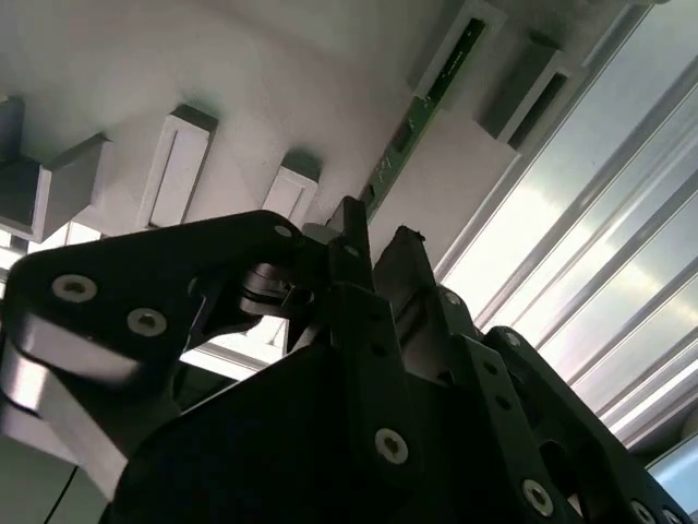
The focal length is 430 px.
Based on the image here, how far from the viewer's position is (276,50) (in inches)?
6.47

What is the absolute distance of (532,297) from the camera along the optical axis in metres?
0.238

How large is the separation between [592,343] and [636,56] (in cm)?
15.8

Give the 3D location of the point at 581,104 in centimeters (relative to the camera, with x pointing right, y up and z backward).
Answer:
(10.0, 6.6, -18.3)

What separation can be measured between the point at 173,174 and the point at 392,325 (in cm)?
12.9

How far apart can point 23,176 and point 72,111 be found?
1.35 inches

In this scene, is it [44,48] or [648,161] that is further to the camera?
[648,161]

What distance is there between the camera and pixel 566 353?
0.260m

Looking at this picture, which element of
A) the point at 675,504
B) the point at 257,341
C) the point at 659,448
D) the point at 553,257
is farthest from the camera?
the point at 659,448

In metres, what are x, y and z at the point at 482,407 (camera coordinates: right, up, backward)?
(0.025, -0.028, -0.080)

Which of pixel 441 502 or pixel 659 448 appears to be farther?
pixel 659 448

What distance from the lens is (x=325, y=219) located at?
0.203m

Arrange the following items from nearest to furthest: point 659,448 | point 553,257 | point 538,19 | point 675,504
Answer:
point 675,504
point 538,19
point 553,257
point 659,448

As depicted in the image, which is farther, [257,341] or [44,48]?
[257,341]

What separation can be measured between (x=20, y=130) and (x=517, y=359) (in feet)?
0.688

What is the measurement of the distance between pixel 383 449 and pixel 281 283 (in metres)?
0.055

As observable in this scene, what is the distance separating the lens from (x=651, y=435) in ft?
0.979

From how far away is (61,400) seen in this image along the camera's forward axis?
67 mm

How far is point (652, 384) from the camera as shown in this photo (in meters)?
0.274

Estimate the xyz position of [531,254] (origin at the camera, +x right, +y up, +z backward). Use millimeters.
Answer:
(95, 2, -223)

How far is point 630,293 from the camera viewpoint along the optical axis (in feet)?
0.772

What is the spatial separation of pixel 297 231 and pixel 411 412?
62 mm

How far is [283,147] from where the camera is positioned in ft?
0.604
